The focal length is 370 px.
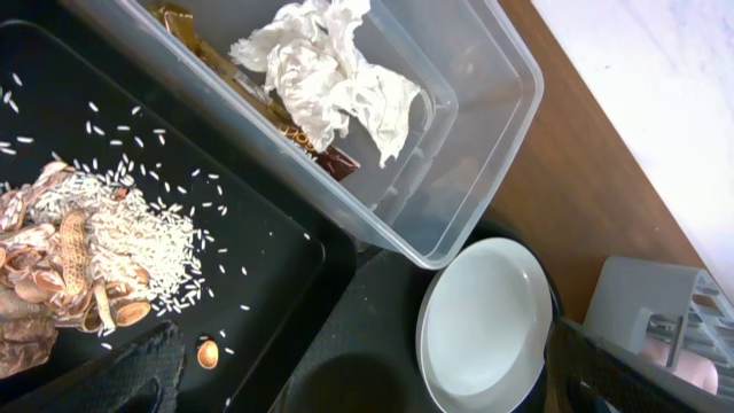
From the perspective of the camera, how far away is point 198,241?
261 millimetres

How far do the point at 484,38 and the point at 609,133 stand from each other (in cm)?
34.5

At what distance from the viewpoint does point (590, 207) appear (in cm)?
50.6

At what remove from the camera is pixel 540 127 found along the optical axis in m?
0.456

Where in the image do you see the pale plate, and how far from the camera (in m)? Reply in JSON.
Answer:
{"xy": [482, 321], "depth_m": 0.394}

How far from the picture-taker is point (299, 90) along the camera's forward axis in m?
0.252

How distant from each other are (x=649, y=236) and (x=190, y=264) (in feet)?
2.153

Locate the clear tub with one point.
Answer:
[504, 79]

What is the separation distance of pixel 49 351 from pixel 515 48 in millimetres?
372

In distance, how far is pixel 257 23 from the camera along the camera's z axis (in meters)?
0.282

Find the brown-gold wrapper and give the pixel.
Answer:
(305, 145)

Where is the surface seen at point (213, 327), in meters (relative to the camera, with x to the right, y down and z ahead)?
(-0.111, 0.086, 0.266)

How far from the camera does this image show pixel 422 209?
0.303m

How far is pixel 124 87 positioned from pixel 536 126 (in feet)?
1.381

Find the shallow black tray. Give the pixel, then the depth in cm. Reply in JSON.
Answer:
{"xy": [264, 218], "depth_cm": 28.5}

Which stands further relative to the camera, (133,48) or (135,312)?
(135,312)

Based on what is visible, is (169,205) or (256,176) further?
(256,176)

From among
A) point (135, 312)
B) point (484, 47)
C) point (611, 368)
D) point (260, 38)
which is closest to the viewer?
point (611, 368)

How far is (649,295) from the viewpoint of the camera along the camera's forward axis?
0.459m

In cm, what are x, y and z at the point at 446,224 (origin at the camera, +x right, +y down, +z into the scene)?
(5.5, 1.2, 26.5)

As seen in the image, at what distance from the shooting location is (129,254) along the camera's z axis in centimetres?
23.7

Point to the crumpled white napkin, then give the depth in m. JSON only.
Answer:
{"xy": [327, 75], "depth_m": 0.256}
